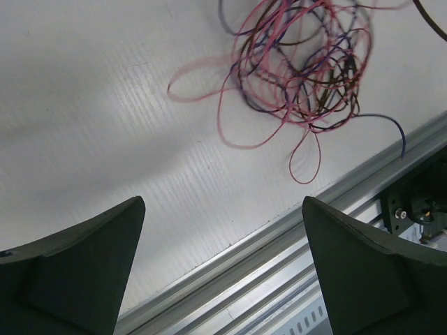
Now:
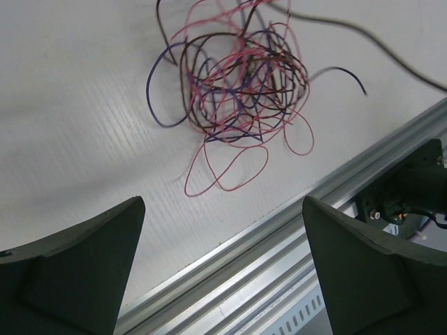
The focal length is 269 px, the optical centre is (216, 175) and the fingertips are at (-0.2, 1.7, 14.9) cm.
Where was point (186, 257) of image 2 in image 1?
[192, 259]
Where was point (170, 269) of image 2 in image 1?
[176, 271]
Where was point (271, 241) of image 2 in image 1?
[286, 240]
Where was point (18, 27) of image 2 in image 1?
out of view
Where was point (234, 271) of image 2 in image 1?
[244, 272]
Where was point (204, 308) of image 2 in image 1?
[211, 311]
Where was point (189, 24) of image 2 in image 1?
out of view
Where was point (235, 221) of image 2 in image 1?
[247, 221]
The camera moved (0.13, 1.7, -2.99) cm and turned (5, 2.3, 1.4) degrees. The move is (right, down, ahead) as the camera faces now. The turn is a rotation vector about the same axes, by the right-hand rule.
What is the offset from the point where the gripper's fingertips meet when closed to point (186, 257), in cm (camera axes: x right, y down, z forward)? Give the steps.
Same point in image 1: (192, 259)
Lens distortion: small
Without the rotation = (192, 259) rotated by (-5, -2.3, -1.4) degrees = (183, 287)
Disparity in y = 287 - 257 = 30 px
Pixels from centre = 287 - 175 = 112 px
Depth = (focal length × move down - pixels from centre × move ahead) / disparity = (269 × 1.7 - 112 × (-2.99)) / 30 = (457.3 - (-334.88)) / 30 = 792.18 / 30 = 26.4 cm
Right of the camera = (x - centre x) × depth / focal length = (186 - 216) × 26.4 / 269 = -2.9 cm
Down from the camera = (y - centre y) × depth / focal length = (257 - 175) × 26.4 / 269 = 8.0 cm
From the fingertips = (right, down, depth) - fingertips = (-2.9, 8.0, 26.4) - (-0.2, 1.7, 14.9) = (-2.7, 6.3, 11.5) cm
If I closed now, would that point be between the fingertips? no
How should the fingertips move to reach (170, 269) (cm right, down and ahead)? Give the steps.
Same point in image 1: (176, 271)
Lens distortion: small
Without the rotation = (176, 271) rotated by (-5, -2.3, -1.4) degrees = (166, 300)
Disparity in y = 300 - 269 = 31 px
Pixels from centre = 300 - 175 = 125 px
Depth = (focal length × move down - pixels from centre × move ahead) / disparity = (269 × 1.7 - 125 × (-2.99)) / 31 = (457.3 - (-373.75)) / 31 = 831.05 / 31 = 26.8 cm
Right of the camera = (x - centre x) × depth / focal length = (170 - 216) × 26.8 / 269 = -4.6 cm
Down from the camera = (y - centre y) × depth / focal length = (269 - 175) × 26.8 / 269 = 9.4 cm
From the fingertips = (right, down, depth) - fingertips = (-4.6, 9.4, 26.8) - (-0.2, 1.7, 14.9) = (-4.4, 7.7, 11.9) cm
If I closed now, would that point be between the fingertips? no
